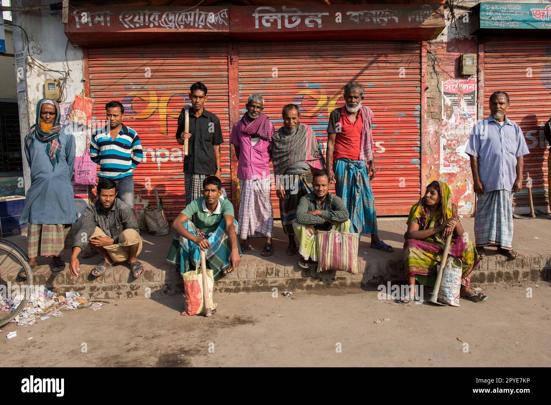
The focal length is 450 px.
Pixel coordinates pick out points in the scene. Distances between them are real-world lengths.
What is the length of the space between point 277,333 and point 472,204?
4648mm

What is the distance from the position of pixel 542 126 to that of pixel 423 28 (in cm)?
253

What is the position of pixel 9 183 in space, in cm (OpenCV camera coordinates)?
(-524, -38, 877)

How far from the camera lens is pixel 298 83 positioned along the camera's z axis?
22.2ft

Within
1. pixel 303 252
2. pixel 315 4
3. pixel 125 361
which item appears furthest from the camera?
pixel 315 4

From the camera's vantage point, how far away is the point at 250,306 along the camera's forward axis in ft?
14.1

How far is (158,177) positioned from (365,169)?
3267 millimetres

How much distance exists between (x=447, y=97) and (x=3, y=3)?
8.11 m

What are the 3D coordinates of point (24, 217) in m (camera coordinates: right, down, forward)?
(-2.64, 0.16, 4.68)

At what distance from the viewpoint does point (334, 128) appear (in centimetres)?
508

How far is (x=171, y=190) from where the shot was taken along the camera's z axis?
270 inches

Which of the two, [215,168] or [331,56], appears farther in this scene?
[331,56]

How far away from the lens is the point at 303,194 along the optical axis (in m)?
5.08

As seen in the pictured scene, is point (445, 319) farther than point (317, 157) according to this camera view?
No

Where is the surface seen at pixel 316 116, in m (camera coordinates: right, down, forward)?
(0.63, -1.32, 6.83)

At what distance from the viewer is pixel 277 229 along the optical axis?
6441 mm

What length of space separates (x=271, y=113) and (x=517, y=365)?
4829mm

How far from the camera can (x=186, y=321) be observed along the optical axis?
3.93 m

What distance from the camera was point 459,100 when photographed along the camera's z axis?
6.84 metres

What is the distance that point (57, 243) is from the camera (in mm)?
4680

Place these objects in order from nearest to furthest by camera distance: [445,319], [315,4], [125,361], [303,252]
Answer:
1. [125,361]
2. [445,319]
3. [303,252]
4. [315,4]

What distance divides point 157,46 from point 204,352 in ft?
16.1
